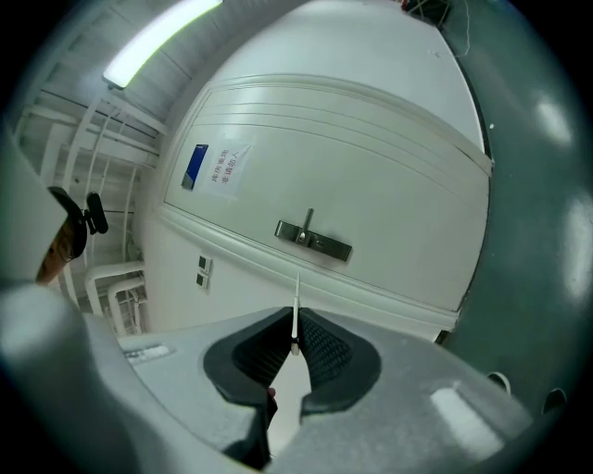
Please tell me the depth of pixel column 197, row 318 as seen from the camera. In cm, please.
The estimated depth of pixel column 197, row 318 from the camera is 70.4 centimeters.
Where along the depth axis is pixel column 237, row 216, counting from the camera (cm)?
The depth of pixel column 237, row 216 is 62.8 centimeters.
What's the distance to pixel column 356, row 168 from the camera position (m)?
In camera coordinates, pixel column 356, row 168 has a depth of 0.532 meters.
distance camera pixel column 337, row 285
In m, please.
The distance between the lens and pixel column 337, row 285 is 0.568 meters.
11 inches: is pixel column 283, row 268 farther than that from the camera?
yes
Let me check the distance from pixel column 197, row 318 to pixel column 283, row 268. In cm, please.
In the real scene, pixel column 197, row 318 and pixel column 283, row 268 are separated by 69.5 centimeters, point to point.
